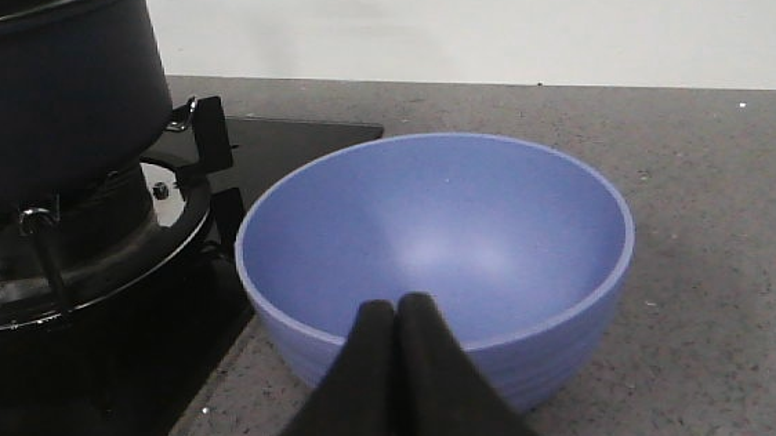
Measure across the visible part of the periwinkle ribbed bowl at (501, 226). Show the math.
Actual size ≈ 13.7 cm
Edge pixels: (238, 239), (619, 287)
Apparent size = √((619 - 238)² + (287 - 239)²) = 384 px
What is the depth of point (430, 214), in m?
0.332
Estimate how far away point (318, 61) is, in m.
0.614
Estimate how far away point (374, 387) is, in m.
0.084
